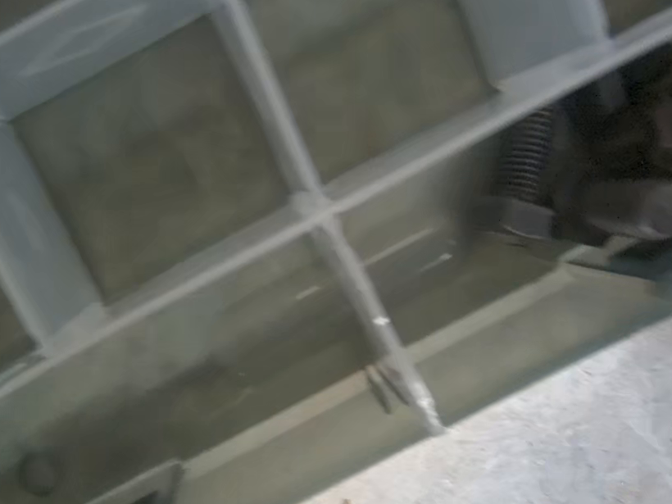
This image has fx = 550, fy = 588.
How much farther point 295,406 is than point 19,102 from the camera: 3.8 centimetres.
The distance separating point 356,51 and point 381,75 is roughly 1.1 centimetres.
Of point 356,51 and point 16,50, the one in front from the camera's view is point 16,50.
From where the picture was taken, point 207,197 is about 17.9 centimetres away.
By my estimate, point 217,424 is 18.9 centimetres from the camera.
